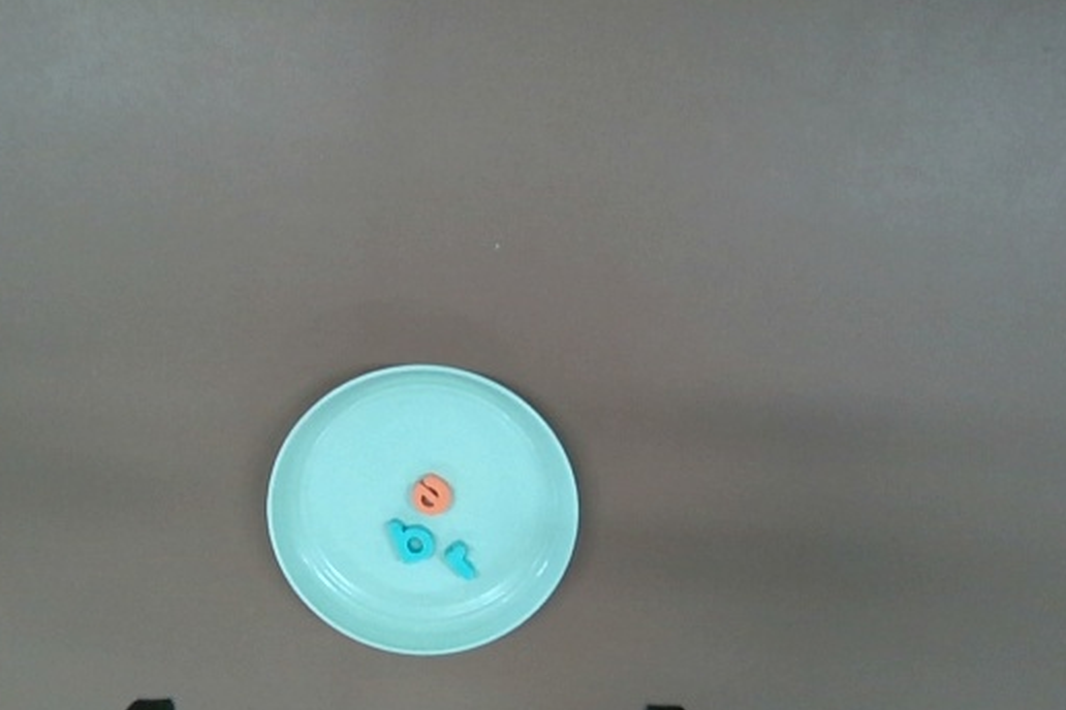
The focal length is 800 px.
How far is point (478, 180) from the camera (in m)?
0.48
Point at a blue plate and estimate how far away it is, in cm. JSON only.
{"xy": [408, 574], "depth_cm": 54.5}
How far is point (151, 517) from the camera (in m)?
0.54
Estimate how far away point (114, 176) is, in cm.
47.8
